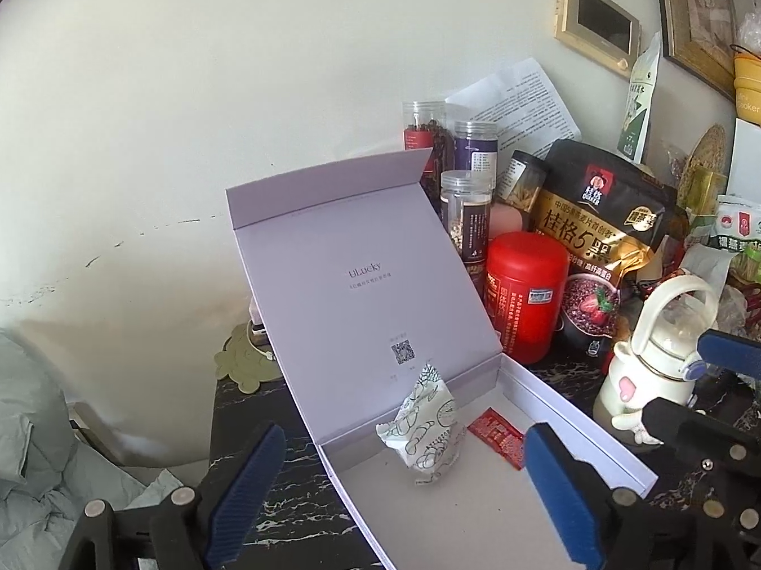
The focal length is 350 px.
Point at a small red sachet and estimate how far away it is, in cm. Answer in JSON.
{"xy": [498, 437], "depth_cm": 34.2}
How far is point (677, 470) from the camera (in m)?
0.28
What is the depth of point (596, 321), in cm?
39.8
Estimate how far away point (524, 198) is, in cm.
44.8
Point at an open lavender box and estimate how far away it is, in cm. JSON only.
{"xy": [566, 419], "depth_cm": 31.9}
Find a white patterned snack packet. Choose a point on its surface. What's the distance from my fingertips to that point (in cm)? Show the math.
Where the fingertips would meet: pixel (404, 417), depth ≈ 13.1 cm
White patterned snack packet: pixel (423, 437), depth ≈ 27.9 cm
Ahead = object depth − fingertip depth = 27.9 − 13.1 = 14.8 cm
Right of the fingertips ≈ 1.6 cm
Down from the fingertips ≈ 5.7 cm
Distance = √(ahead² + right² + down²) = √(14.8² + 1.6² + 5.7²) = 15.9 cm
